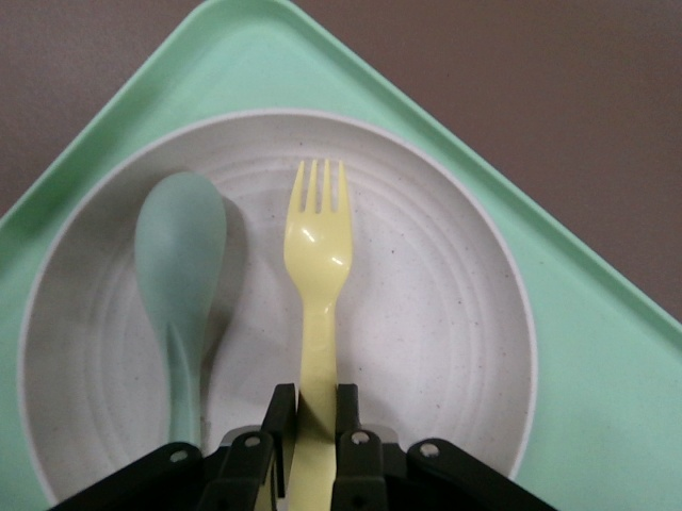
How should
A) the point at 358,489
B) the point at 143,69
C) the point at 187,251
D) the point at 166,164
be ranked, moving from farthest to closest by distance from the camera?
the point at 143,69 > the point at 166,164 > the point at 187,251 > the point at 358,489

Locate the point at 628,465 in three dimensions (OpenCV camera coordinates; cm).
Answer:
(12.5, 9.2, 18.0)

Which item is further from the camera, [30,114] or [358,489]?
[30,114]

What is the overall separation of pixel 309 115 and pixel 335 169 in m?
0.02

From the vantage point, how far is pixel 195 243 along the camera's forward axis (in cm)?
13.9

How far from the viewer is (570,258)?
18.6 centimetres

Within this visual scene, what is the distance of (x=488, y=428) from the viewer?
0.564 ft

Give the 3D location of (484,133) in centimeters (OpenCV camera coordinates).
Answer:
(6.6, -5.8, 19.2)

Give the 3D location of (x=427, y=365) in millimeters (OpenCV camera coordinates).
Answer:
(37, 47, 179)

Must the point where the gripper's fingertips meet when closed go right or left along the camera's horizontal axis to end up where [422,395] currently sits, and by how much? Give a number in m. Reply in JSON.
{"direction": "right", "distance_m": 0.045}

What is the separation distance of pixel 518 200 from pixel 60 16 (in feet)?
0.75

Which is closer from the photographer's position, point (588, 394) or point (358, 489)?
point (358, 489)

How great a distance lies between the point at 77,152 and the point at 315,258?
0.12 metres

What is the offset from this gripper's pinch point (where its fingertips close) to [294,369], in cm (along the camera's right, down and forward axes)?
(-1.0, -1.2, 1.0)

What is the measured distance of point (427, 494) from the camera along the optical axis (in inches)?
4.08

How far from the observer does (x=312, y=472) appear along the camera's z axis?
136 mm

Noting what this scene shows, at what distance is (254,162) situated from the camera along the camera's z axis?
16.2 cm

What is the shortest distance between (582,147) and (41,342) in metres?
0.25

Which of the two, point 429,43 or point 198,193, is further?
point 429,43

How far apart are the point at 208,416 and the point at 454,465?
11.0 cm

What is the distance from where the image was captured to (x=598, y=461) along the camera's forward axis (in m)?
0.18

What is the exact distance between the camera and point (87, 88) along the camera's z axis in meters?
0.19

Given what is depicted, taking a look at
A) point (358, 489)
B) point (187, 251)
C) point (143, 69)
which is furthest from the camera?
point (143, 69)

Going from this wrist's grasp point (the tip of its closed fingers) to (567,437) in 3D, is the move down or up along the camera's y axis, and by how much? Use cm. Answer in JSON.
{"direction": "down", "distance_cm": 2.0}

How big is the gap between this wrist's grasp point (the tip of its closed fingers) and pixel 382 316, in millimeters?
46

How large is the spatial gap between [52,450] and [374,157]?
16.6 cm

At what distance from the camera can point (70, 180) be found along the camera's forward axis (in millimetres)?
178
